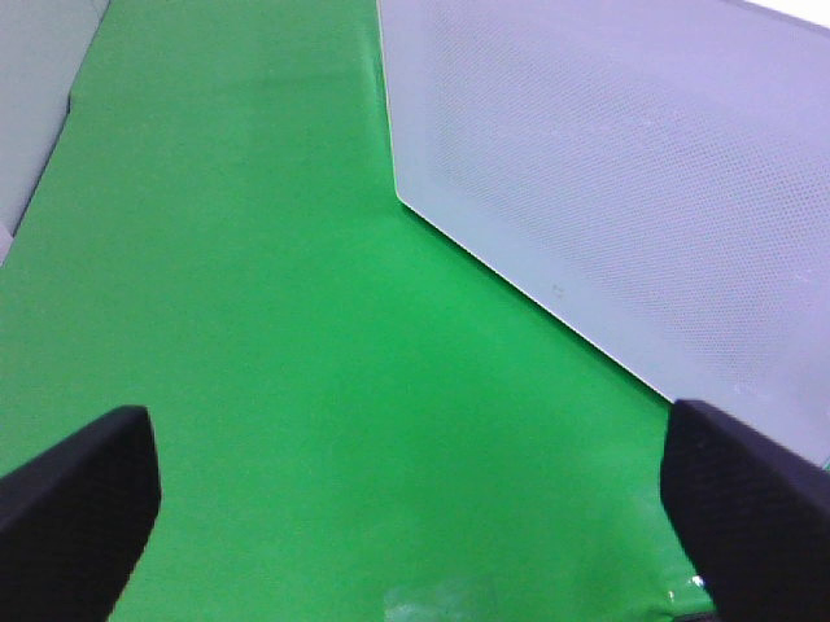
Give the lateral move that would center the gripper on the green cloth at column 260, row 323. Probably 110mm left.
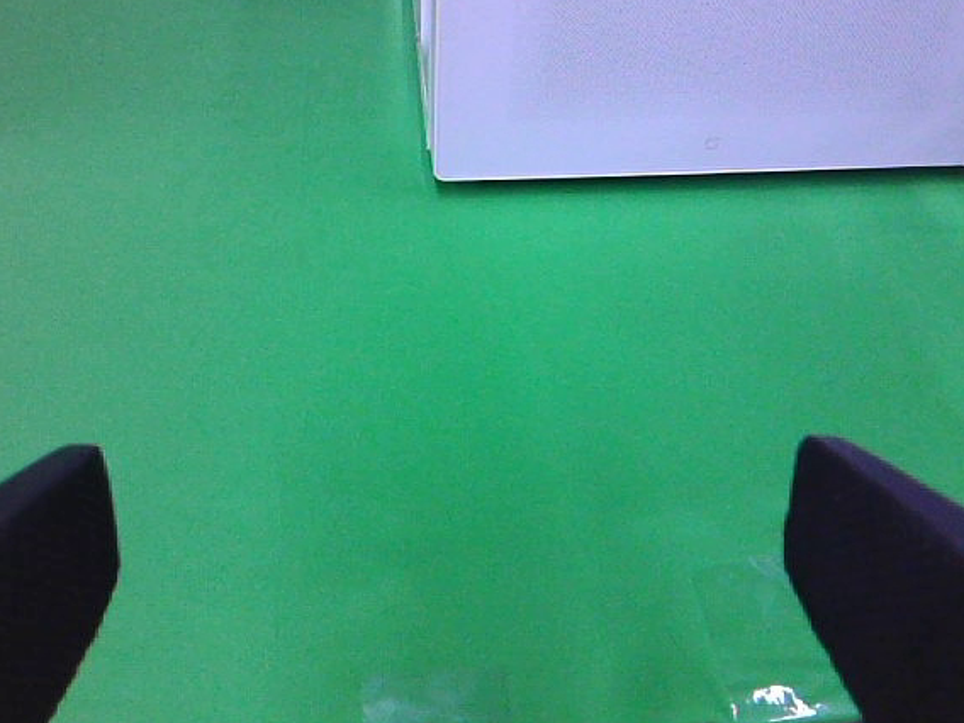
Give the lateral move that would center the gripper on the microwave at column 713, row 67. Probably 155mm right.
